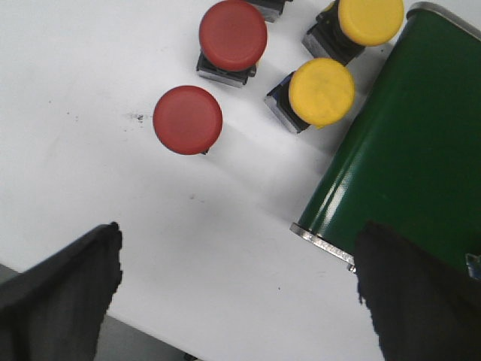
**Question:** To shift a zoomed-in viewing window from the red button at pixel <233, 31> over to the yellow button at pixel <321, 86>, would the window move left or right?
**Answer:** right

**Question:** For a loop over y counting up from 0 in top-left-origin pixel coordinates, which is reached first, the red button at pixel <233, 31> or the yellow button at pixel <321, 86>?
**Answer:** the red button

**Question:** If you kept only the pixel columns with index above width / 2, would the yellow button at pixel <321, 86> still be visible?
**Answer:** yes

